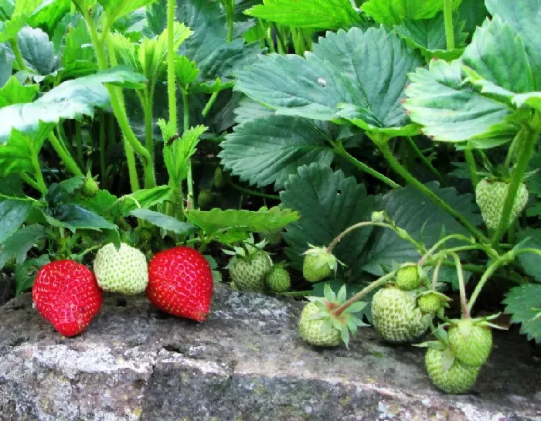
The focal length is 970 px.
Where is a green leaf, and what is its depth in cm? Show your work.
Location: (337, 79)
Endpoints: (235, 88), (420, 65)
Size in pixels = √((420 − 235)² + (88 − 65)²) = 186 px
Real size ≈ 9.9 cm
Distance = focal length × real size / size in pixels = 970 × 9.9 / 186 = 51.6 cm
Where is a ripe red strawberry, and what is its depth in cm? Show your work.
Location: (66, 296)
Endpoints: (51, 262), (83, 331)
Size in pixels = √((83 − 51)² + (331 − 262)²) = 76 px
Real size ≈ 3.7 cm
Distance = focal length × real size / size in pixels = 970 × 3.7 / 76 = 47.2 cm
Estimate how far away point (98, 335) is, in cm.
47.5
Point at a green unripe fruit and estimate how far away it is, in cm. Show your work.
Location: (450, 375)
Endpoints: (424, 359), (473, 385)
Size in pixels = √((473 − 424)² + (385 − 359)²) = 55 px
Real size ≈ 2.5 cm
Distance = focal length × real size / size in pixels = 970 × 2.5 / 55 = 44.1 cm
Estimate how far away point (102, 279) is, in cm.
47.4
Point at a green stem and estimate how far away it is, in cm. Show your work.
Location: (119, 104)
Endpoints: (85, 13), (151, 186)
Size in pixels = √((151 − 85)² + (186 − 13)²) = 185 px
Real size ≈ 9.8 cm
Distance = focal length × real size / size in pixels = 970 × 9.8 / 185 = 51.4 cm
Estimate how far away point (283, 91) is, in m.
0.505
